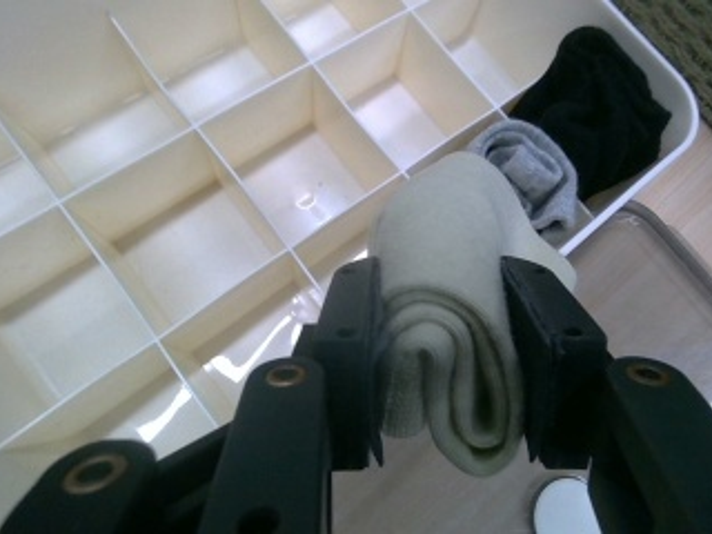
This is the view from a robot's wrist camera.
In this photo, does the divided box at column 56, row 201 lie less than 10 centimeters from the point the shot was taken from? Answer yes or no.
no

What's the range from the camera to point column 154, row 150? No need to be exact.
19 centimeters

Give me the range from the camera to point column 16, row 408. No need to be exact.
18 centimeters

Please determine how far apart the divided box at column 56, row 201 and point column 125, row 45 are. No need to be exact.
8 centimeters

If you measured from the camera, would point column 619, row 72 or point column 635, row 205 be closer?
point column 619, row 72

